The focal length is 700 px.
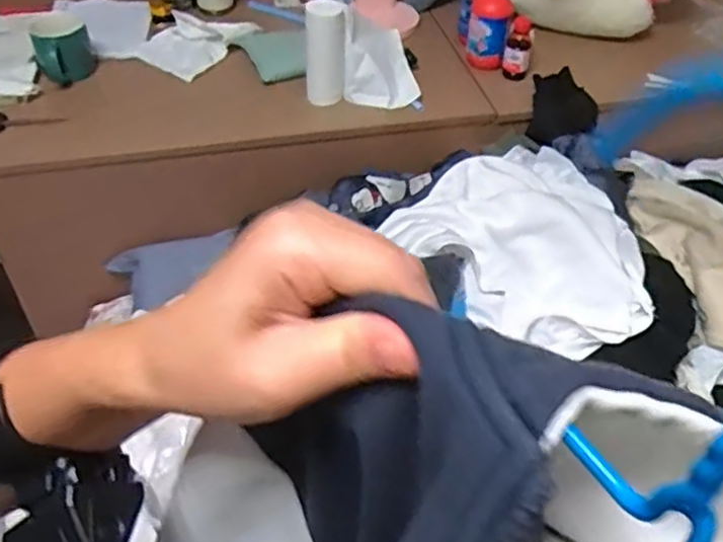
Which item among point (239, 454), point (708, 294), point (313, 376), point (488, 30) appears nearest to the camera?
point (313, 376)

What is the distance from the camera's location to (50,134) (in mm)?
1067

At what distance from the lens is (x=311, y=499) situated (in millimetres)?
304

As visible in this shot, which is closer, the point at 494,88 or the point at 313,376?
the point at 313,376

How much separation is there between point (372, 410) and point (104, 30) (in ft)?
3.981

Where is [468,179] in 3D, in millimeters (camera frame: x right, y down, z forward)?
(153, -130, 976)

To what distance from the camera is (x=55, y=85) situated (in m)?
1.114

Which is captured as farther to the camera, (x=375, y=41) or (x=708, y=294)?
(x=375, y=41)

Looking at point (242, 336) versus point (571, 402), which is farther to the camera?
point (242, 336)

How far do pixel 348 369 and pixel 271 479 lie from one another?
11.9cm

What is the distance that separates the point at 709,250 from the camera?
939 millimetres

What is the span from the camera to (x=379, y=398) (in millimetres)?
230

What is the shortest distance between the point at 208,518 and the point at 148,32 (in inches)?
43.81

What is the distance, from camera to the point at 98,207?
109.8cm

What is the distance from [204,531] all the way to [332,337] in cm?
17.5

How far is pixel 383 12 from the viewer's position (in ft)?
4.439

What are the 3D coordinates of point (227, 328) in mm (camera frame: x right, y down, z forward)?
(-42, 18, 228)

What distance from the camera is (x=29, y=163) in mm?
1022

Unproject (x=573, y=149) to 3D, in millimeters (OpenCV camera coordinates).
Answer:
(348, -199, 1107)

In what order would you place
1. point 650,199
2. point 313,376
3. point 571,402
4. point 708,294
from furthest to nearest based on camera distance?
point 650,199, point 708,294, point 313,376, point 571,402

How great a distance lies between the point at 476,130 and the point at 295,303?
966 millimetres

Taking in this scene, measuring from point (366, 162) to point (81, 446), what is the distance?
89.2 centimetres

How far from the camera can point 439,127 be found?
3.725 feet
